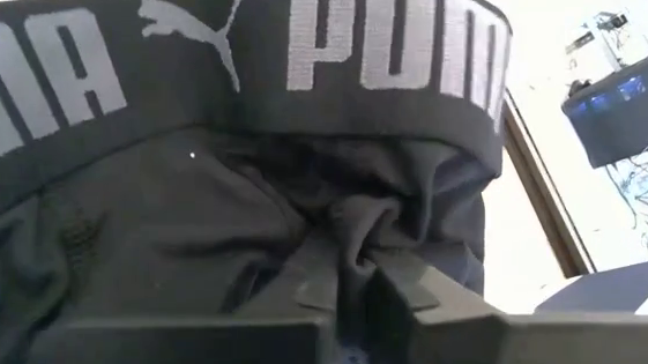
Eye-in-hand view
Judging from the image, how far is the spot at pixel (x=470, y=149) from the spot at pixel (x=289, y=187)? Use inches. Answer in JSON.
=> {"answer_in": 1.9}
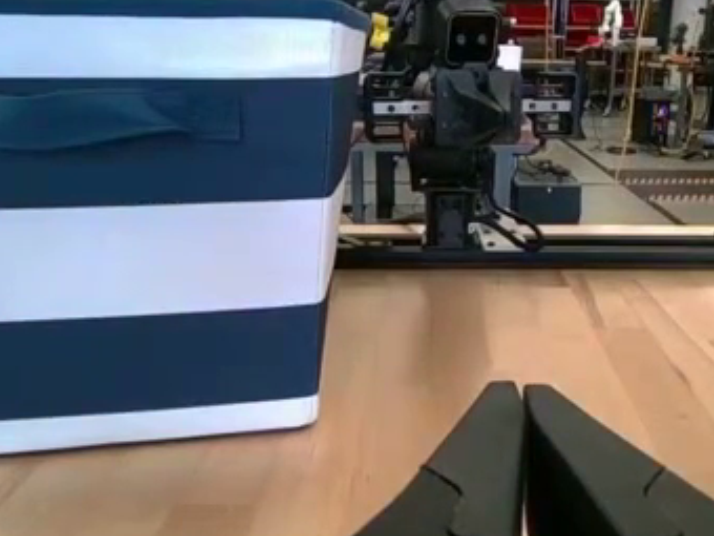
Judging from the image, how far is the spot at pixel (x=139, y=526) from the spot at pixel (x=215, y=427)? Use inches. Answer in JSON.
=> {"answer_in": 3.4}
